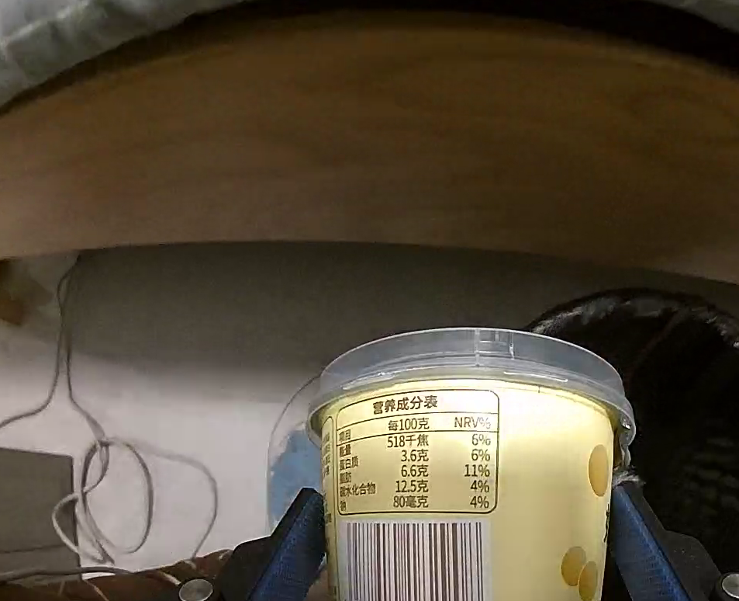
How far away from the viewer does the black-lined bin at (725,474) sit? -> About 29.3 cm.
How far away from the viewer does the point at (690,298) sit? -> About 25.6 cm.
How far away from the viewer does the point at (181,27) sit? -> About 15.5 cm.
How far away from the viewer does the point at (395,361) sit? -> About 9.4 cm.
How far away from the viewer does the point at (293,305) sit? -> About 57.4 cm.
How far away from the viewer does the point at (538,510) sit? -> About 7.8 cm.
